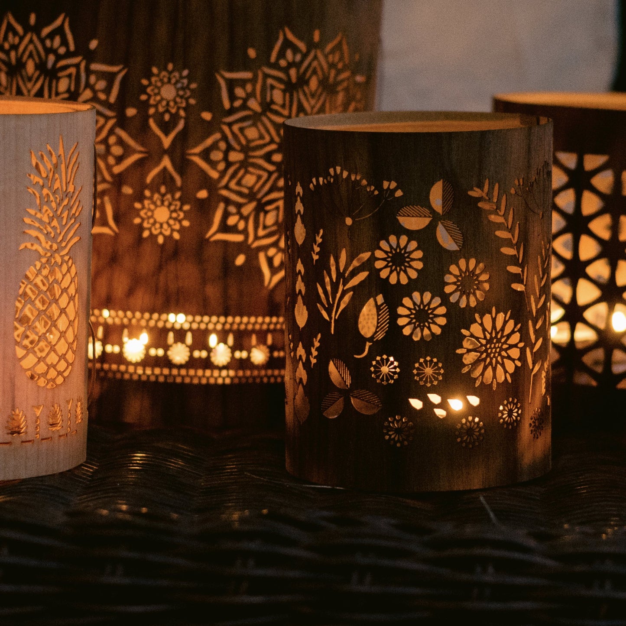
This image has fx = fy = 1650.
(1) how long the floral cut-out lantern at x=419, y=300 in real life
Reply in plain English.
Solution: Judging from the image, the floral cut-out lantern at x=419, y=300 is about 0.115 m long.
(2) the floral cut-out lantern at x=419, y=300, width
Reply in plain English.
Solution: A grasp on the floral cut-out lantern at x=419, y=300 requires a jaw opening of about 0.080 m.
